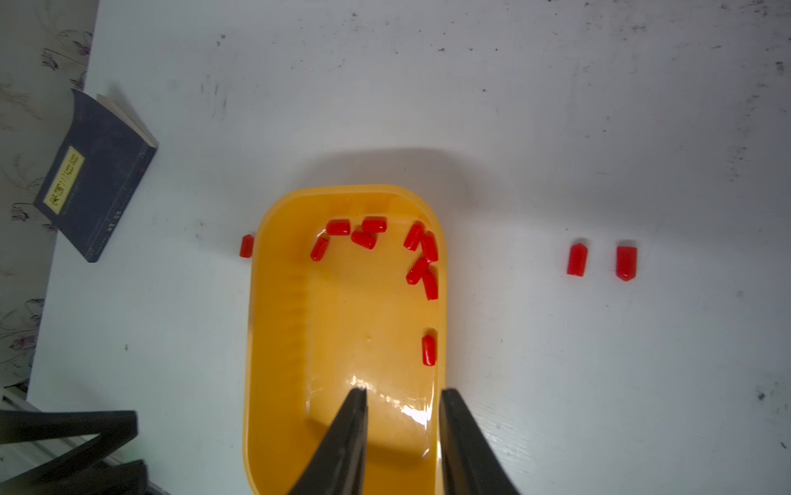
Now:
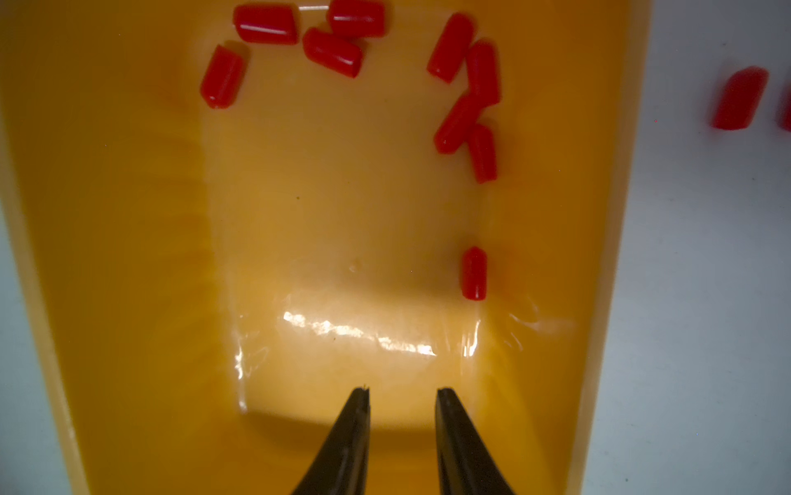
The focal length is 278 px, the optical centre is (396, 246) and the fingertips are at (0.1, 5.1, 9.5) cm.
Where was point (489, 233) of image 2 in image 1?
[434, 326]
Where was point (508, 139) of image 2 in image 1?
[441, 278]
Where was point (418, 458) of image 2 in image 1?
[398, 470]
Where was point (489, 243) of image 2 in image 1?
[435, 332]
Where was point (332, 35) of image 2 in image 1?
[363, 232]
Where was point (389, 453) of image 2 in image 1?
[380, 462]
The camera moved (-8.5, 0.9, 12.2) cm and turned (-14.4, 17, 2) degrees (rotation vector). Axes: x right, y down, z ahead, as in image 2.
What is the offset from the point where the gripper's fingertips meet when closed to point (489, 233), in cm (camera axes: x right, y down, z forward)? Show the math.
In image 1: (434, 326)
Lens distortion: small
Without the rotation = (434, 326) rotated by (14.4, -17, -2) degrees = (352, 254)
Parallax in x = 352 − 489 = -137 px
Pixels from centre = 352 − 396 = -44 px
Depth = (focal length × move right − pixels from centre × move ahead) / parallax = (278 × (-8.5) − (-44) × 12.2) / (-137) = (-2363 − (-536.8)) / (-137) = -1826.2 / (-137) = 13.3 cm
Right of the camera = (x − centre x) × depth / focal length = (489 − 396) × 13.3 / 278 = 4.4 cm
Down from the camera = (y − centre y) × depth / focal length = (233 − 246) × 13.3 / 278 = -0.6 cm
From the fingertips = (right, down, depth) − fingertips = (4.4, -0.6, 13.3) − (0.1, 5.1, 9.5) = (4.3, -5.7, 3.8) cm
Between the fingers? no
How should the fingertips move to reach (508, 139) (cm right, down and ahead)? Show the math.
In image 1: (441, 278)
Lens distortion: small
Without the rotation = (441, 278) rotated by (14.4, -17, -2) degrees = (357, 207)
Parallax in x = 357 − 508 = -151 px
Pixels from centre = 357 − 396 = -39 px
Depth = (focal length × move right − pixels from centre × move ahead) / parallax = (278 × (-8.5) − (-39) × 12.2) / (-151) = (-2363 − (-475.8)) / (-151) = -1887.2 / (-151) = 12.5 cm
Right of the camera ≈ 5.0 cm
Down from the camera ≈ -4.5 cm
From the fingertips = (right, down, depth) − fingertips = (5.0, -4.5, 12.5) − (0.1, 5.1, 9.5) = (4.9, -9.6, 3.0) cm
Between the fingers? no
